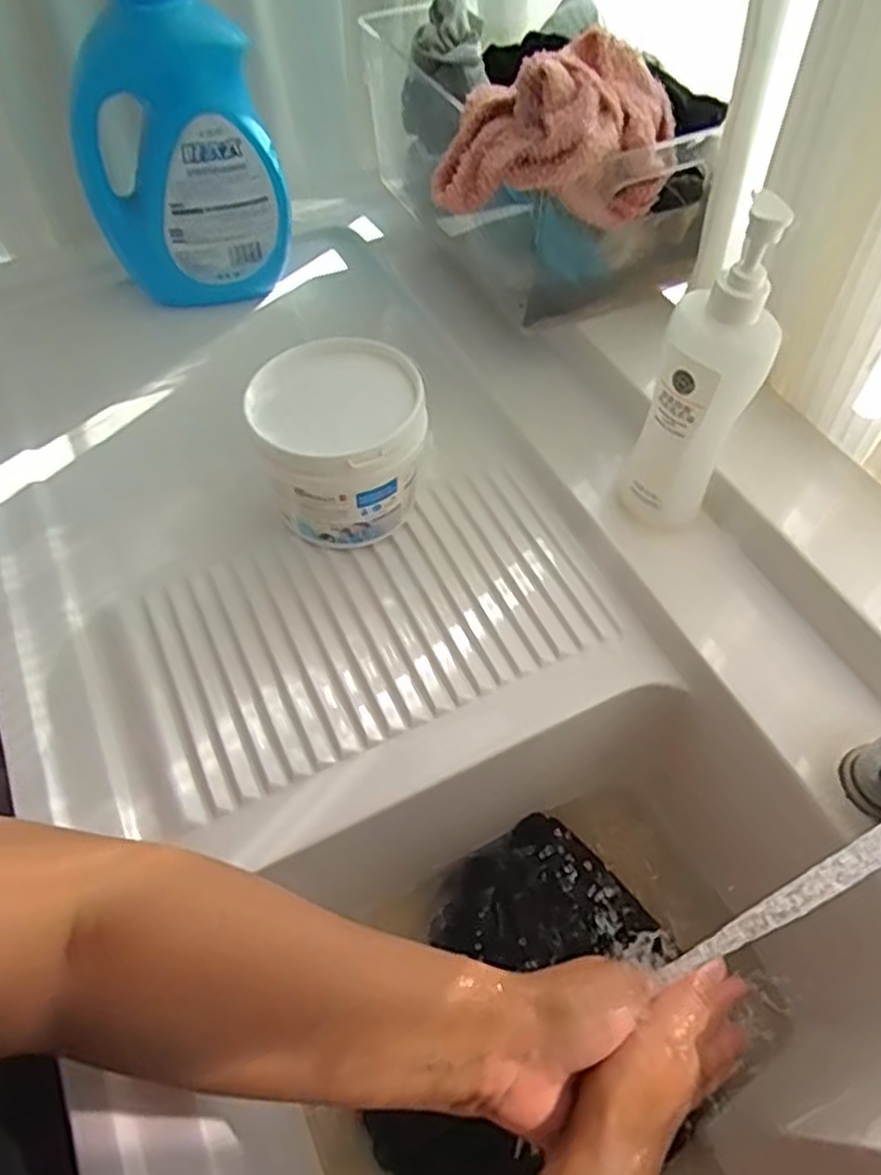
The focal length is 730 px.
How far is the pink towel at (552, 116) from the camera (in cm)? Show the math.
Endpoints: (451, 140), (673, 138)
Real span ≈ 16.1 cm
Span in the image = √((673 - 451)² + (140 - 138)²) = 222 px
Depth = focal length × real span / span in the image = 730 × 16.1 / 222 = 52.9 cm
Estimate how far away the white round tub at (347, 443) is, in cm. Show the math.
Endpoints: (335, 337), (335, 549)
Real span ≈ 15.6 cm
Span in the image = 549 - 337 = 212 px
Depth = focal length × real span / span in the image = 730 × 15.6 / 212 = 53.7 cm
